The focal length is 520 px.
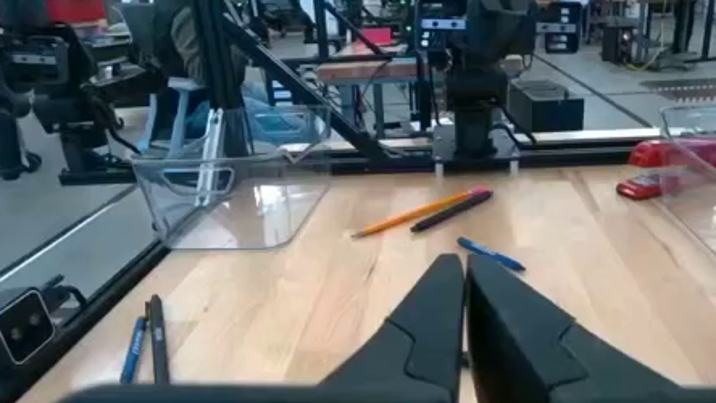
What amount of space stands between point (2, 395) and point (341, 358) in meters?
0.23

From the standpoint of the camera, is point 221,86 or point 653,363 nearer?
point 653,363

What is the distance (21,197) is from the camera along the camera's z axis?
3469 mm

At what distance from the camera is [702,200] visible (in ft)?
1.88

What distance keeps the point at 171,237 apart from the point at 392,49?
1684mm

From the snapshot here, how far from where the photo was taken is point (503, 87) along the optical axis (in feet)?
2.30

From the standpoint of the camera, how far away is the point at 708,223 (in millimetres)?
520

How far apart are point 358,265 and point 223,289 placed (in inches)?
5.08

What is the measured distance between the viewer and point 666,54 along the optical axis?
488.6 centimetres

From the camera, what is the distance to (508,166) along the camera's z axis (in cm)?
73.6

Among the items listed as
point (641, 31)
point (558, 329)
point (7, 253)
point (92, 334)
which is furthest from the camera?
point (641, 31)

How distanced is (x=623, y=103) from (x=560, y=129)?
1.98 m

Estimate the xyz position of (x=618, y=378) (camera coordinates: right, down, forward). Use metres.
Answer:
(0.030, 0.021, 0.058)

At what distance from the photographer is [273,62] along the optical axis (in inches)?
29.35

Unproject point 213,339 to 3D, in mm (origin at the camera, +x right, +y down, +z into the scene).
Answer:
(-114, 110, 435)

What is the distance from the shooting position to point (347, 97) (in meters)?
2.08

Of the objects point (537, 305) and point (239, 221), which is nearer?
point (537, 305)

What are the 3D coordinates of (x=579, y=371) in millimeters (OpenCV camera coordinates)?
(26, 20, 60)

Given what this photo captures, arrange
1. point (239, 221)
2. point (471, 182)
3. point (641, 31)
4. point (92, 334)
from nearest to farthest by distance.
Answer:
point (92, 334)
point (239, 221)
point (471, 182)
point (641, 31)

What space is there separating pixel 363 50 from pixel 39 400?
195.3 centimetres

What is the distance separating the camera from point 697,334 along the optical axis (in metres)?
0.36

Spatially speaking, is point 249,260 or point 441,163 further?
point 441,163

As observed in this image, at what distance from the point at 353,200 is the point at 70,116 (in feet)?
1.46
